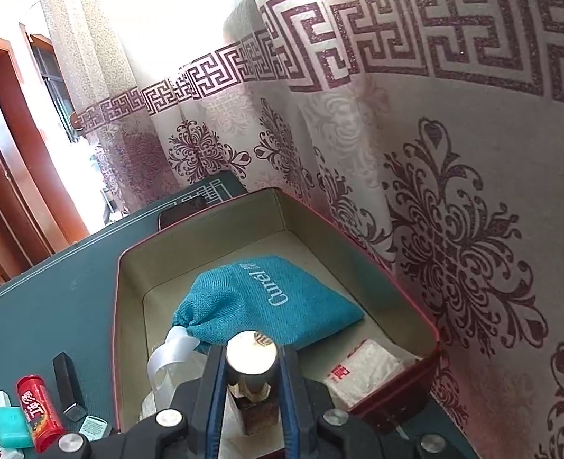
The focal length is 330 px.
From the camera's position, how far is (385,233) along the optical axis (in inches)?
6.94

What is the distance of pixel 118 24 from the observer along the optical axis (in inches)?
16.51

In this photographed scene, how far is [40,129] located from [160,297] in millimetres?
2552

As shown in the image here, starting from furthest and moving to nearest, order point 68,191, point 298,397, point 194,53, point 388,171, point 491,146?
point 68,191, point 194,53, point 388,171, point 491,146, point 298,397

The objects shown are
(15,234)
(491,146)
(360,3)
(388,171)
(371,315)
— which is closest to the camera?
(491,146)

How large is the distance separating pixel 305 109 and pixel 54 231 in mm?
1776

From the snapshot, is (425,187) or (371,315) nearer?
(425,187)

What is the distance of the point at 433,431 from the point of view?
15.0 cm

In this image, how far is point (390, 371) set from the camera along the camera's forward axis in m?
0.150

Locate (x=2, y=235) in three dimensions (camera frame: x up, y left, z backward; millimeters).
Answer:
(23, 1313, -1129)

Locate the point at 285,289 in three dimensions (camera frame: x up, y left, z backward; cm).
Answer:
(-4.2, -0.2, -22.5)

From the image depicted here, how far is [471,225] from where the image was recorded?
13.4cm

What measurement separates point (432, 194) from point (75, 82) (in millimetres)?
628

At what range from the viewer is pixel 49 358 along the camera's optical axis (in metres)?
0.271

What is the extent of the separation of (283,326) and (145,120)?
0.533 m

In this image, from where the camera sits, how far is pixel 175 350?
146 mm

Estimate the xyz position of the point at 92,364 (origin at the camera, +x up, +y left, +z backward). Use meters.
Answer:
(-0.126, 0.182, -0.254)

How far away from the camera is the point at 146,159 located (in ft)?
1.920

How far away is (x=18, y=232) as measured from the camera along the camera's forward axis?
122.5 centimetres

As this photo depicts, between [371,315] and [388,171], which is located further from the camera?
[371,315]

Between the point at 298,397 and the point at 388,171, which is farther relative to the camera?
the point at 388,171

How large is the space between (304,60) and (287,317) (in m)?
0.147

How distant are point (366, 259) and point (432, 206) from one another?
0.198ft
